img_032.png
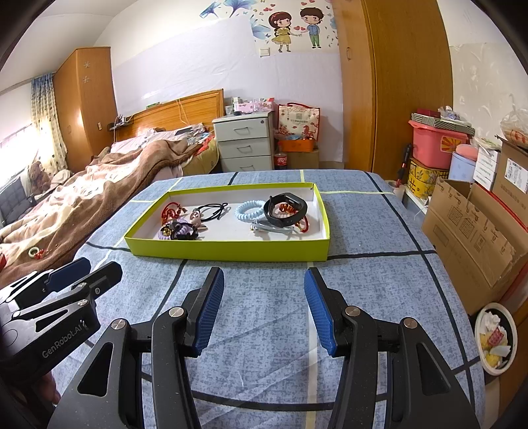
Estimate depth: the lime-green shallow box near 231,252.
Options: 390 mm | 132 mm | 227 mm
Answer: 227 mm
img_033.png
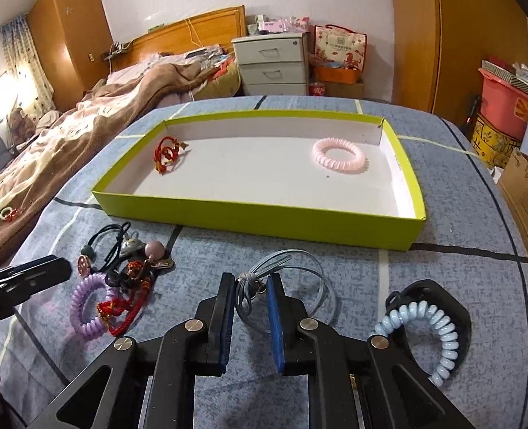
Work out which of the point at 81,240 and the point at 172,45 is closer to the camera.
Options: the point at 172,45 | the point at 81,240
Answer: the point at 81,240
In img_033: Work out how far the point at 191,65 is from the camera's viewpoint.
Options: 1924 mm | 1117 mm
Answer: 1117 mm
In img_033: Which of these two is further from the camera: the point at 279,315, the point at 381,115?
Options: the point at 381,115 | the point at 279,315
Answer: the point at 381,115
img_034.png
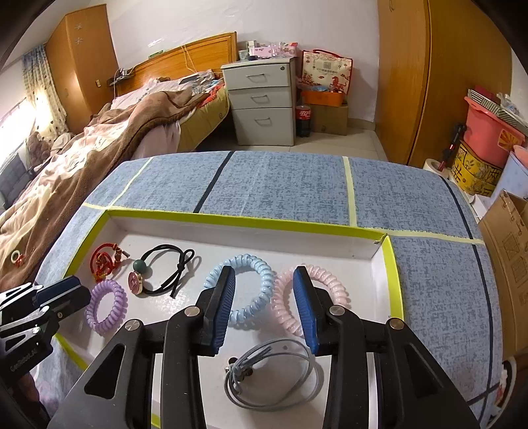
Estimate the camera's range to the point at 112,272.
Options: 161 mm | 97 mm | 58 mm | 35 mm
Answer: 161 mm
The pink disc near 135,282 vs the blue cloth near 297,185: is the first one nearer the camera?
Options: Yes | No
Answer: Yes
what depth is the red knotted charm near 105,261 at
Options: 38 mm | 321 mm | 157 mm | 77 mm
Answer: 157 mm
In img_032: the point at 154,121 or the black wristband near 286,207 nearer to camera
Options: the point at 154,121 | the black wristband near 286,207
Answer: the black wristband near 286,207
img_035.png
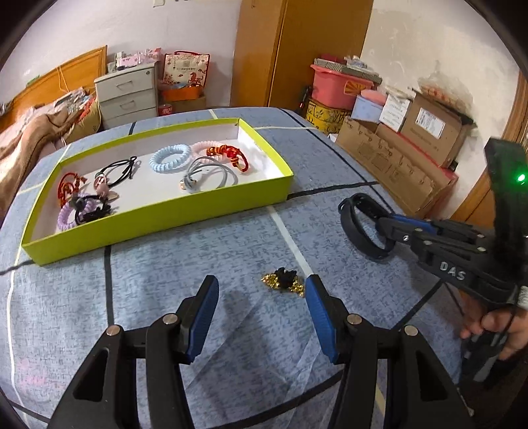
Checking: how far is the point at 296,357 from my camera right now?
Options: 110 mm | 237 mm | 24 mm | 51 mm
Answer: 110 mm
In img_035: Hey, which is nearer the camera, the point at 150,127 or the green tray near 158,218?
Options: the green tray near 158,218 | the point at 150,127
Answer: the green tray near 158,218
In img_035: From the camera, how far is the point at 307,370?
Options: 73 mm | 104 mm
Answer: 104 mm
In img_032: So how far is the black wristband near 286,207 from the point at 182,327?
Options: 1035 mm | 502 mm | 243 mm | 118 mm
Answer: 243 mm
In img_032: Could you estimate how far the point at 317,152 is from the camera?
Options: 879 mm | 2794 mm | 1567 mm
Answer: 1567 mm
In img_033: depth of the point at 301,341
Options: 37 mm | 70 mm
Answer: 70 mm
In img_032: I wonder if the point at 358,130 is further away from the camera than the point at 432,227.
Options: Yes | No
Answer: Yes
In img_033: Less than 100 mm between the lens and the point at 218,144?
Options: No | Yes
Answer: No
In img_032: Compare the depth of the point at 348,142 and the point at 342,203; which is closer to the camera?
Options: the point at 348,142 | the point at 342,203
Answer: the point at 342,203
